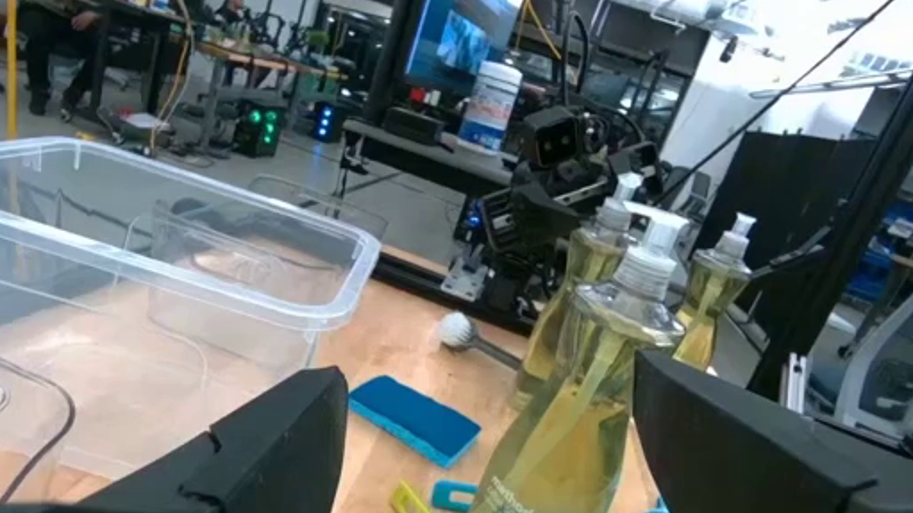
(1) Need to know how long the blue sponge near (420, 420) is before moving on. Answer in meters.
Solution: 0.107
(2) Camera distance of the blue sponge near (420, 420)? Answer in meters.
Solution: 0.486
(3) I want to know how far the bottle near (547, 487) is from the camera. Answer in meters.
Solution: 0.320
